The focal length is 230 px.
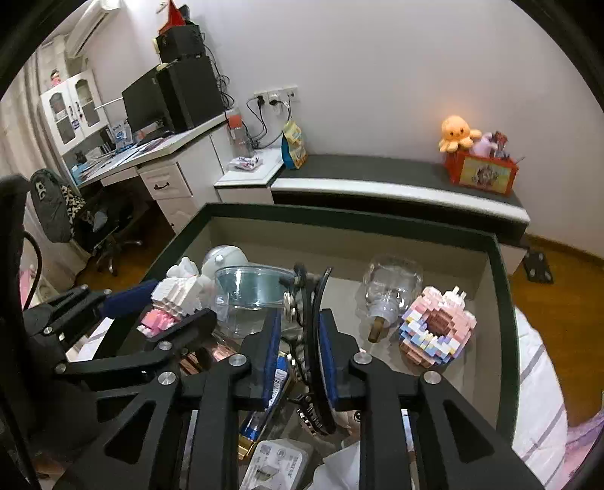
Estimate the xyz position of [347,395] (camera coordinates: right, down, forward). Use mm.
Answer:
(16, 43, 63)

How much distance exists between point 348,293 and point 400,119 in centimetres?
103.8

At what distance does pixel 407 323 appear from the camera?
0.137 metres

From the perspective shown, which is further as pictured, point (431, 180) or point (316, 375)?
point (431, 180)

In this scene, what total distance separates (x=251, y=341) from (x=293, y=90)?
3.857 ft

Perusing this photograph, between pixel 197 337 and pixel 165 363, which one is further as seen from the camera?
pixel 197 337

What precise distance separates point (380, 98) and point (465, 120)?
1.363 ft

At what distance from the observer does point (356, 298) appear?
18.3cm

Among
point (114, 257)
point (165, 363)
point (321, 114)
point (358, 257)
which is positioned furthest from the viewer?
point (114, 257)

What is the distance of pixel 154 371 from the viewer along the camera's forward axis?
82mm

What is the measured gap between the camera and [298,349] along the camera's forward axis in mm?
110

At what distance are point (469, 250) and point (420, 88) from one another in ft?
3.291

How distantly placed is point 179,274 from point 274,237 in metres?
0.094

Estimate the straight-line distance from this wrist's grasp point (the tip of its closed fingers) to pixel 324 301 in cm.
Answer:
6.1

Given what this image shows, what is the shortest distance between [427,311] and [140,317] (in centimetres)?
22.2

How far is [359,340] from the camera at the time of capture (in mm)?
158

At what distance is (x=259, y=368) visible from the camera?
75mm

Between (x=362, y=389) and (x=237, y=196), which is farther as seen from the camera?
(x=237, y=196)

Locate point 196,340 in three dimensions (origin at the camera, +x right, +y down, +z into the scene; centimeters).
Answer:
(-5.5, 4.4, 11.2)

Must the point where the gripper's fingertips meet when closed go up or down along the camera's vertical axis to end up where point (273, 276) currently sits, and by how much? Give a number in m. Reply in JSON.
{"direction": "up", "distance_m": 0.025}

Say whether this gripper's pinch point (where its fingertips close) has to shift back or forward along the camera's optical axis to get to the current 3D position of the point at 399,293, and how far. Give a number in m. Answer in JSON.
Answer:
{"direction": "forward", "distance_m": 0.029}

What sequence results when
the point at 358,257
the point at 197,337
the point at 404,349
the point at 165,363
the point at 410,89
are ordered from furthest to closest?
the point at 410,89
the point at 358,257
the point at 404,349
the point at 197,337
the point at 165,363

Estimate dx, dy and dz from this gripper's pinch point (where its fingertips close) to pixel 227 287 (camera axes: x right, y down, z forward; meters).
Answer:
(-0.049, -0.017, 0.022)

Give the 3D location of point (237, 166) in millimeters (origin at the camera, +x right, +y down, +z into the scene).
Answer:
(-299, -458, 1066)

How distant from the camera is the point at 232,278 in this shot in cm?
15.4

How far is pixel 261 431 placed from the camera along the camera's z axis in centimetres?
11.0

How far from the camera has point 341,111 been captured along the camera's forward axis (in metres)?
0.929
